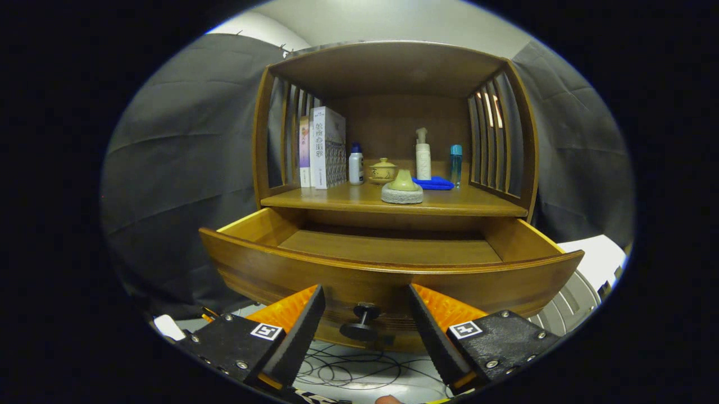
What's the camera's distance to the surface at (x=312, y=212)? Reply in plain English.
That's 52.6 centimetres.
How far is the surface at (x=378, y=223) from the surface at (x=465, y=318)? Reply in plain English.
Close to 42.6 centimetres.
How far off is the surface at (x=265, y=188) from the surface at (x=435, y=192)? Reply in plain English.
Looks like 38.6 centimetres.
